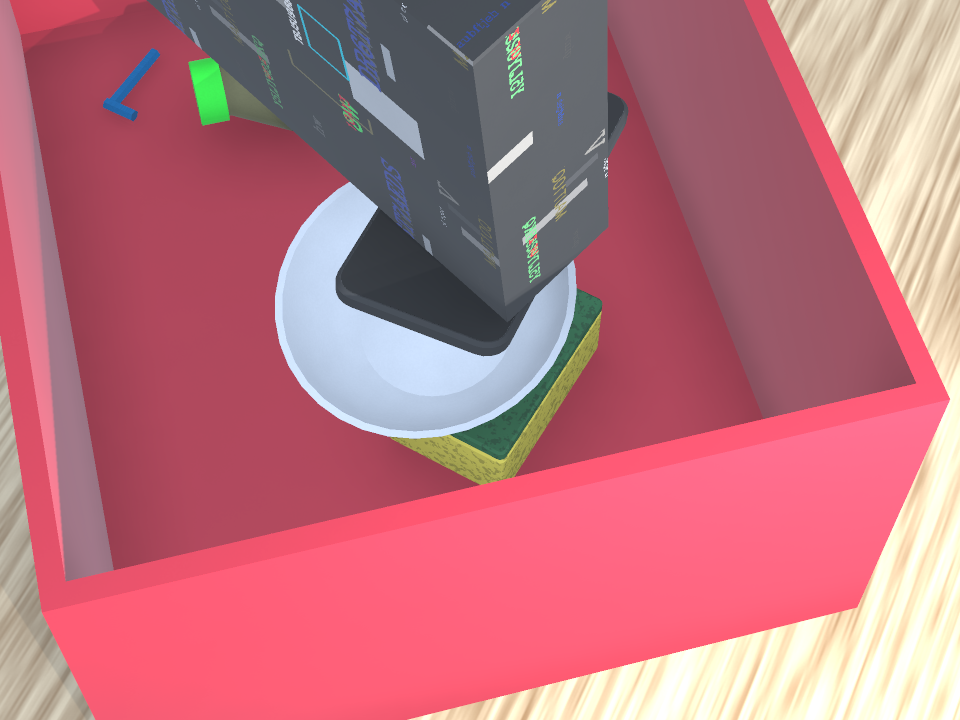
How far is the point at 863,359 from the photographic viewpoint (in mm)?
650

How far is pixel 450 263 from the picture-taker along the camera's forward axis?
688mm

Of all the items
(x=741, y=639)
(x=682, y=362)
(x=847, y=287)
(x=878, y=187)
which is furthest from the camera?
(x=878, y=187)

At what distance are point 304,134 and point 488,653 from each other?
21.3 cm

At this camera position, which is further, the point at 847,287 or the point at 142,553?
the point at 142,553

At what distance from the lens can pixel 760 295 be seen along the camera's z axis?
2.477 feet

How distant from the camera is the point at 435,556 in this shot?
60.1cm

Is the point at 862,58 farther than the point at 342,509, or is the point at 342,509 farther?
the point at 862,58

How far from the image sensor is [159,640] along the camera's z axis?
60.0 centimetres

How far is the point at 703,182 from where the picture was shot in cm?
80.1

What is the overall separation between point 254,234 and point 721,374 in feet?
0.731

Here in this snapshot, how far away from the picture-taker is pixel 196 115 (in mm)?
876

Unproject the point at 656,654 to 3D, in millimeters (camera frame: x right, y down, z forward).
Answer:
(71, 118, 733)

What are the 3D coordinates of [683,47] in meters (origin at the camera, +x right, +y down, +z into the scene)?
(0.088, -0.135, 0.786)

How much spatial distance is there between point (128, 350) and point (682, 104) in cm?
26.8

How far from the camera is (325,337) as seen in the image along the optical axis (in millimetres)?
753

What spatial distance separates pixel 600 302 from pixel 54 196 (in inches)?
10.45
